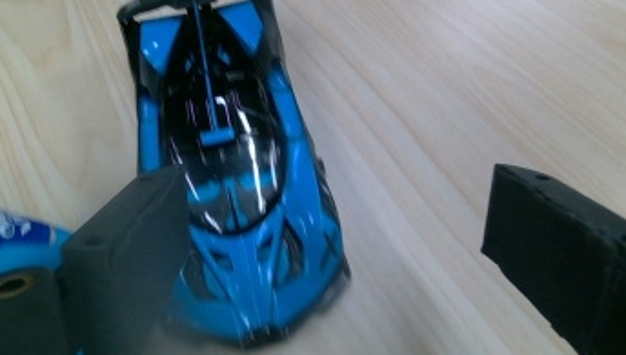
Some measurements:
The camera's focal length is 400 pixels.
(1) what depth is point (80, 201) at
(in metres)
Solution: 0.159
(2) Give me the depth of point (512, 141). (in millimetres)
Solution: 171
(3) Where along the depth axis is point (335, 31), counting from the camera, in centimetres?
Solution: 20.4
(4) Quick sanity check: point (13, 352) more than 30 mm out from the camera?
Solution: yep
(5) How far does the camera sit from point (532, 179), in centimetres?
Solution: 8.6
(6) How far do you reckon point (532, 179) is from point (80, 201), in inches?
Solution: 6.3
